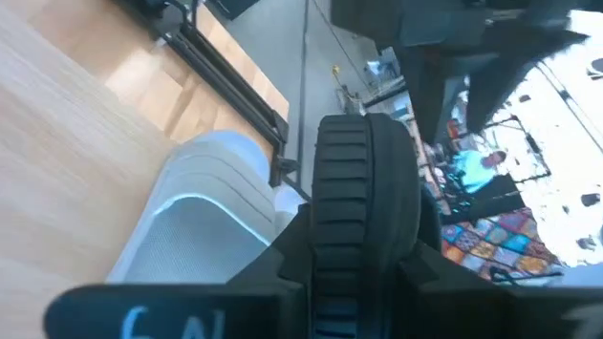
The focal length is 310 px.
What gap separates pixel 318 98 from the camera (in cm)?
310.2

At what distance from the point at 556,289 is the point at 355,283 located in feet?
0.131

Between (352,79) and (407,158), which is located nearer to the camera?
(407,158)

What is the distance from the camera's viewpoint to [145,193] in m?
0.238

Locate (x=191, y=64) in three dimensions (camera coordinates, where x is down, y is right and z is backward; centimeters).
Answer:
(-19.3, -20.2, -57.1)

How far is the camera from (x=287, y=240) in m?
0.073

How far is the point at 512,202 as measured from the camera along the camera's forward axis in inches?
112.32

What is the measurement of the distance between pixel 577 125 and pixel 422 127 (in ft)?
11.676

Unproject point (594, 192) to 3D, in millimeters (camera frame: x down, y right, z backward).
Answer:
(206, 2634, -2743)

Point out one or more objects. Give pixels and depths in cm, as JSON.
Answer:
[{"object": "black slide", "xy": [367, 203], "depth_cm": 7.3}]

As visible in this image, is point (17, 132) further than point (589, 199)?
No

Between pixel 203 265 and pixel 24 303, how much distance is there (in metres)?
0.099

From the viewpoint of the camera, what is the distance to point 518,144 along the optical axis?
2.985m

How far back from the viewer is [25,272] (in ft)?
0.539

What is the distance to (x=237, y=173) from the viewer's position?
0.847 feet

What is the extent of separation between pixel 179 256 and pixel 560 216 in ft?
11.989

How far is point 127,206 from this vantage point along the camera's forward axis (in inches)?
8.75

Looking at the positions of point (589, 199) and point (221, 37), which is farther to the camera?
point (589, 199)
